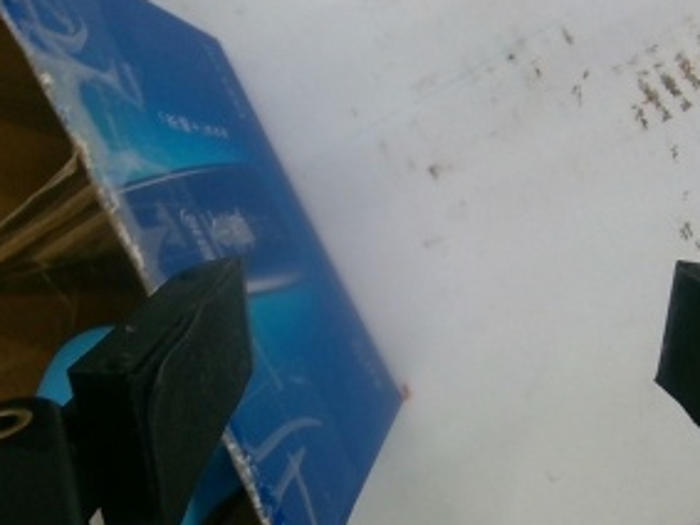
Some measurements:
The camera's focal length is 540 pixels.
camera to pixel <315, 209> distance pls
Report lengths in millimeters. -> Around 327 mm.
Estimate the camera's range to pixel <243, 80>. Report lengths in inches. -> Approximately 12.9 in.
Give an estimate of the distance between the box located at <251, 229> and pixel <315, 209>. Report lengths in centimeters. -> Roughly 8.4 cm in a straight line.
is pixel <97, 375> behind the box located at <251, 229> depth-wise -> no
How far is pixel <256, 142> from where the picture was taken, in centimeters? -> Roughly 30.3 cm from the viewpoint.
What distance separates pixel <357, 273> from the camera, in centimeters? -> About 32.6 cm.
